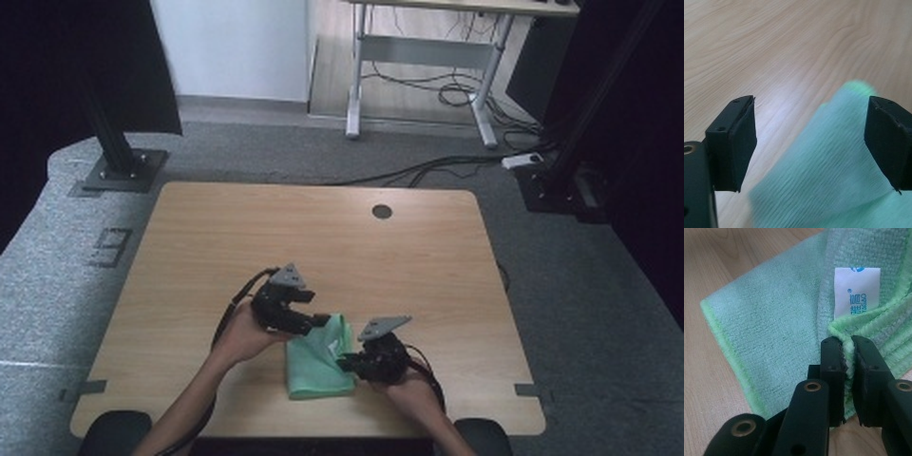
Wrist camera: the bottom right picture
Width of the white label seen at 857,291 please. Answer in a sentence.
A gripper closing on the white label seen at 857,291 needs an opening of about 21 millimeters.
